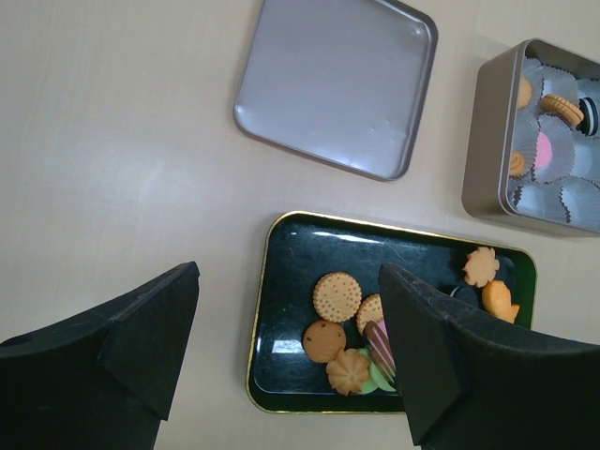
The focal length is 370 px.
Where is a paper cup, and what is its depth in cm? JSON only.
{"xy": [555, 147], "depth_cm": 42.1}
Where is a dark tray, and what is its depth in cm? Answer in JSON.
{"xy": [309, 246], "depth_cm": 35.3}
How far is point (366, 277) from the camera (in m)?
0.370
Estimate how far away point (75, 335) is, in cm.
7.7
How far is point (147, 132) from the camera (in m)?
0.314
